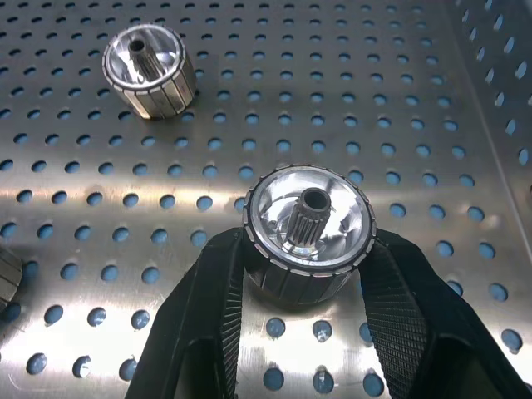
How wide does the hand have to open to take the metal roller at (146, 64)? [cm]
~3.4 centimeters
